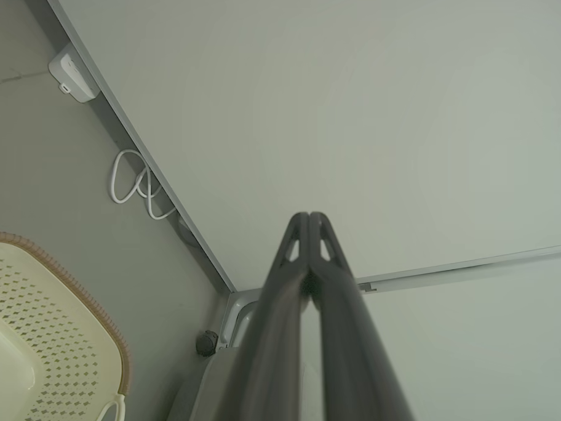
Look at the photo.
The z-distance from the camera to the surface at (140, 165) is 0.798 m.
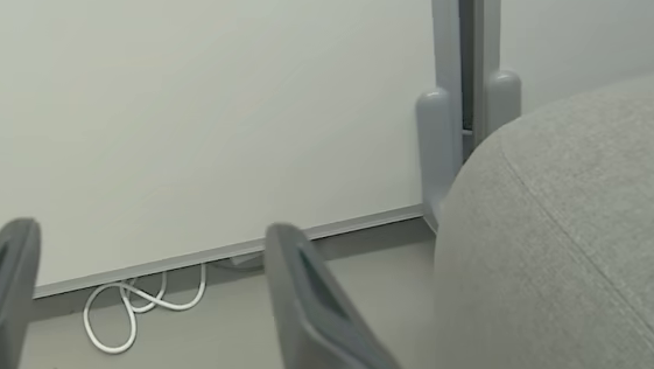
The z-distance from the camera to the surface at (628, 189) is 0.354 m.
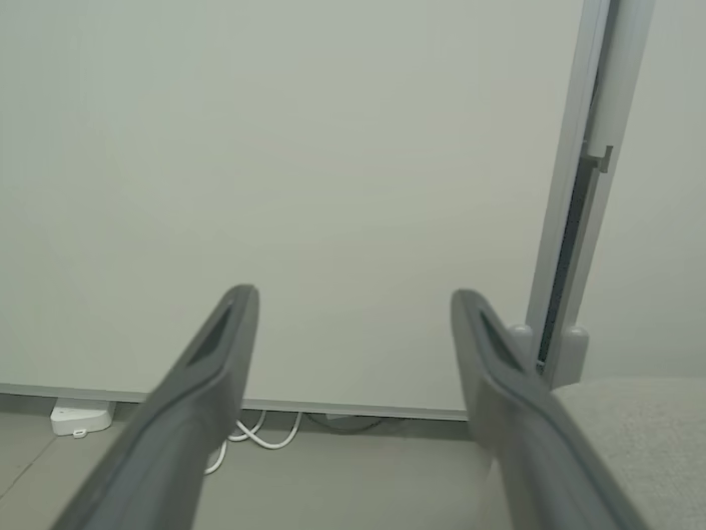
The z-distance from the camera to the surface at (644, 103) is 0.581 m.
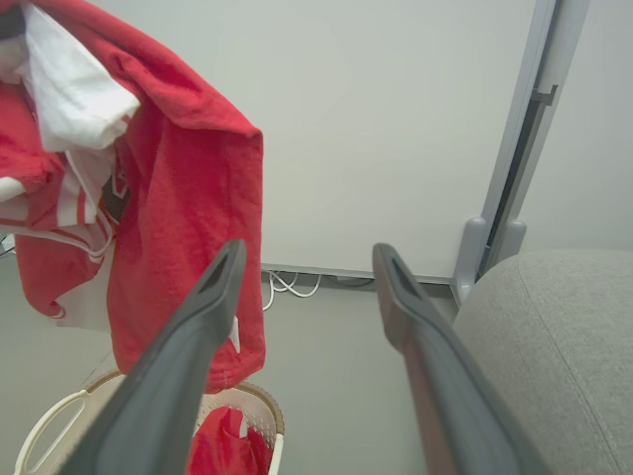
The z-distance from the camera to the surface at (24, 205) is 0.131 m.
